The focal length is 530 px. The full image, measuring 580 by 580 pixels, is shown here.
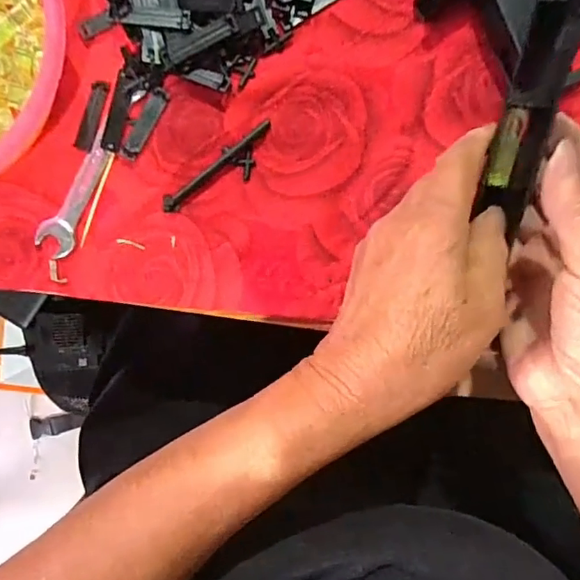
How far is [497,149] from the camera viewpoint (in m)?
0.29

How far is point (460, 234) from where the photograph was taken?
24.2cm

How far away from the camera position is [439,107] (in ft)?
1.08

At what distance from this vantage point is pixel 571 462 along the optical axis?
0.873 ft

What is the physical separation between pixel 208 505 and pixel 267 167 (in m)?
0.20

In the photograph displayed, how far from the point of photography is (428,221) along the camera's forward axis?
0.24 meters

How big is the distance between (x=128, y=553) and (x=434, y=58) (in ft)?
1.03

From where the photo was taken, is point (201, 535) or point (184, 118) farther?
point (184, 118)

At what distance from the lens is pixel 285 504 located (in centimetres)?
35.8

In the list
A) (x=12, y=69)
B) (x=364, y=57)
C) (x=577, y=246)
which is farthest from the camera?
(x=364, y=57)

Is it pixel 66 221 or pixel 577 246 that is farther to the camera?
pixel 66 221

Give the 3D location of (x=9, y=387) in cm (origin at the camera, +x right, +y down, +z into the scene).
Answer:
(-36.4, 12.6, 65.8)

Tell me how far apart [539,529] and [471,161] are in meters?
0.29

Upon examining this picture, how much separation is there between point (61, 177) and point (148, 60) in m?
0.08

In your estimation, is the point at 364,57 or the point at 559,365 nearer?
the point at 559,365

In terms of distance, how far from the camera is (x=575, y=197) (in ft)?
0.80

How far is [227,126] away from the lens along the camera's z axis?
12.72 inches

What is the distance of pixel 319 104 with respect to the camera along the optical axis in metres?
0.33

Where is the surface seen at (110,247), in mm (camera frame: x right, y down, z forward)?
(-106, -25, 312)

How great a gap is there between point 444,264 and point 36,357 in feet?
1.85

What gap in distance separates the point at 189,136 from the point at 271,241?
0.08m

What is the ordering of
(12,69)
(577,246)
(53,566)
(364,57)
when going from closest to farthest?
(53,566), (577,246), (12,69), (364,57)

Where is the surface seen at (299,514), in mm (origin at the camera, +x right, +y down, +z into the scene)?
(7, 157, 358)
